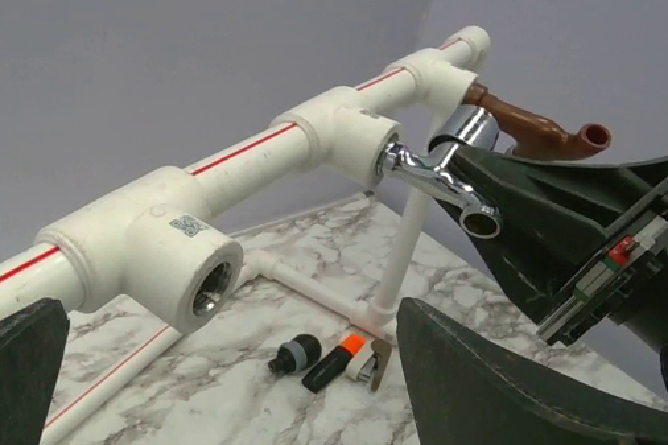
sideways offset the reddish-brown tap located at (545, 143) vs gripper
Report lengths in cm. 20.9 centimetres to the right
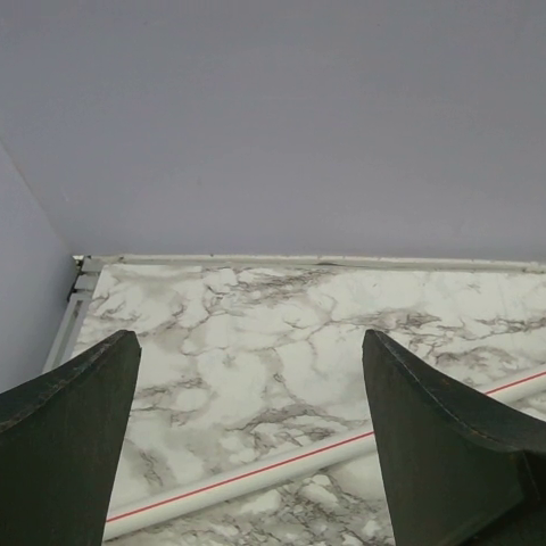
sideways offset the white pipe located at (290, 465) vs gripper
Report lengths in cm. 2.5 centimetres to the right
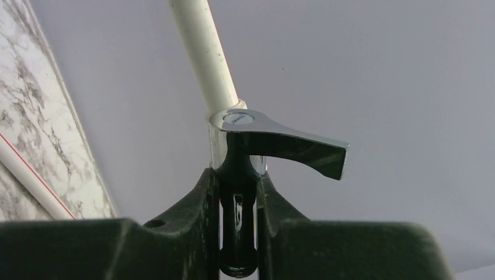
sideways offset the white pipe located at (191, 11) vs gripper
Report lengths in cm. 2.9 centimetres to the left
